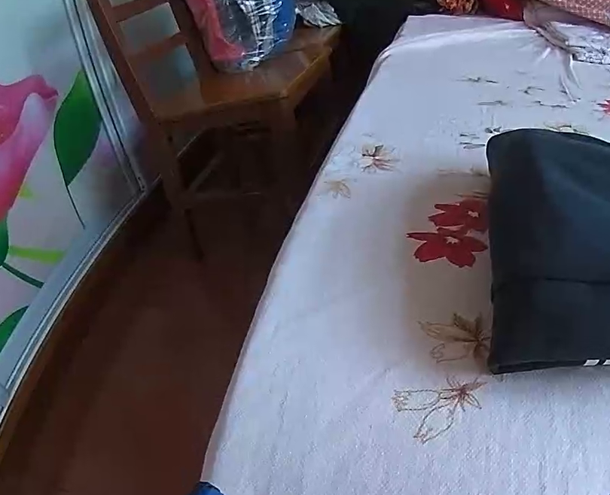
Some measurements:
I'd like to know the distance between the surface at (x=394, y=281) and the surface at (x=390, y=387).
Options: 13 cm | 9 cm
9 cm
I'd like to know the distance between the surface at (x=265, y=326) and the surface at (x=157, y=217).
Options: 128 cm | 74 cm | 43 cm
128 cm
I'd like to know the distance between the surface at (x=138, y=83) and the surface at (x=208, y=197).
Options: 34 cm | 16 cm | 74 cm
34 cm
Given the surface at (x=555, y=381) and the surface at (x=138, y=83), return the one closer to the camera.
Options: the surface at (x=138, y=83) | the surface at (x=555, y=381)
the surface at (x=555, y=381)
The surface at (x=390, y=387) — depth?
Options: 25 cm | 12 cm
25 cm
